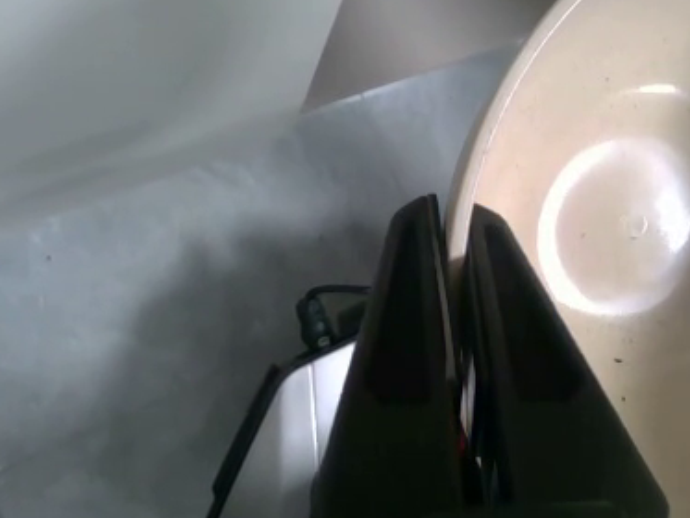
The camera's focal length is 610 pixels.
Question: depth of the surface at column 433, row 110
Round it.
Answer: Approx. 76 cm

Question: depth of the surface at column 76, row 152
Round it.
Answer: Approx. 43 cm

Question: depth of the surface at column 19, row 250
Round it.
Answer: Approx. 66 cm

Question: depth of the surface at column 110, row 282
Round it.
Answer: Approx. 69 cm

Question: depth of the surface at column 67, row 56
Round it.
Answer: Approx. 28 cm

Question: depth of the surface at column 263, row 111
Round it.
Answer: Approx. 52 cm

